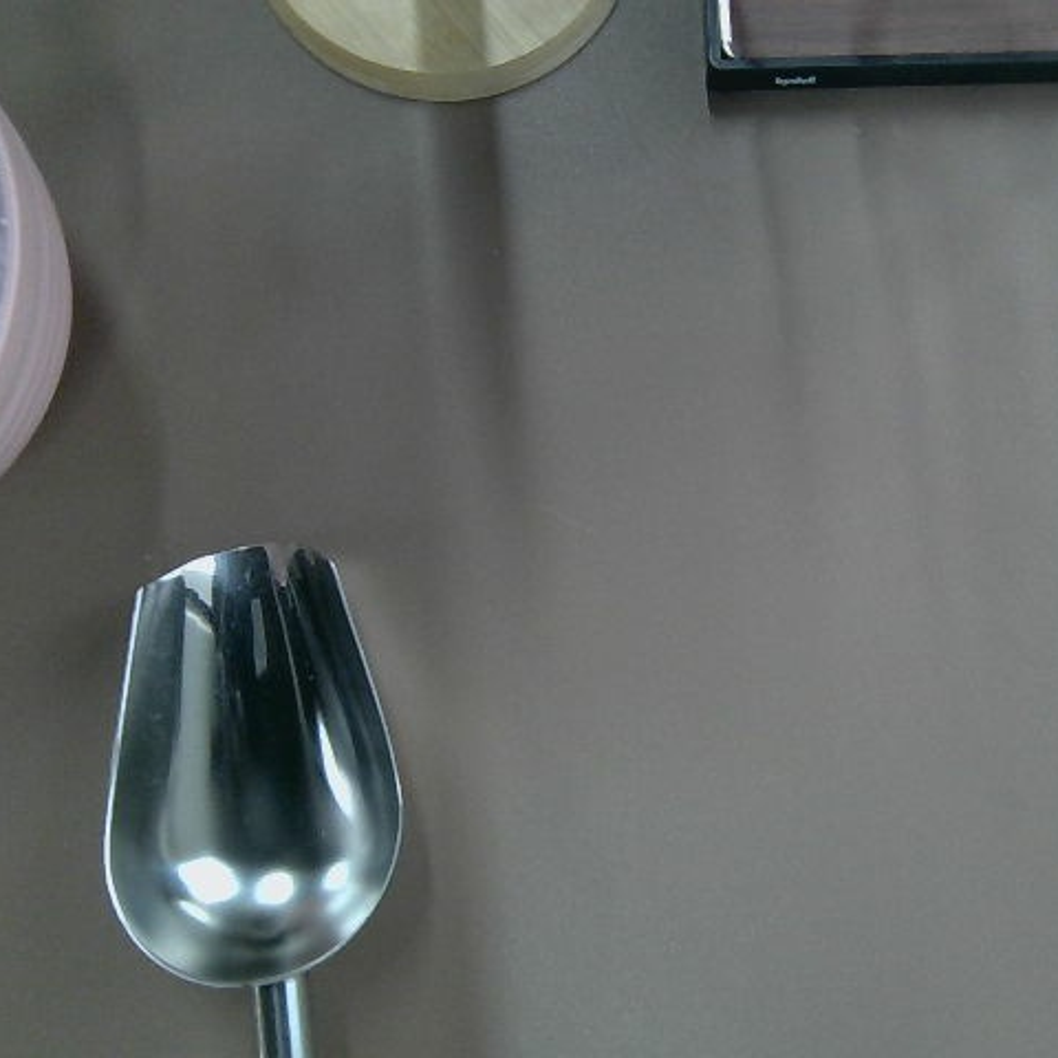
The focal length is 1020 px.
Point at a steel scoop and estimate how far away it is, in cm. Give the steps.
Location: (254, 810)
Endpoints: (235, 984), (284, 548)
Size in pixels = √((284 - 235)² + (984 - 548)²) = 439 px
Real size ≈ 14.5 cm
Distance from the camera = focal length × real size / size in pixels = 1020 × 14.5 / 439 = 33.7 cm
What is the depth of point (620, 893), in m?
0.376
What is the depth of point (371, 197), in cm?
38.9
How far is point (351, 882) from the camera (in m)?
0.339
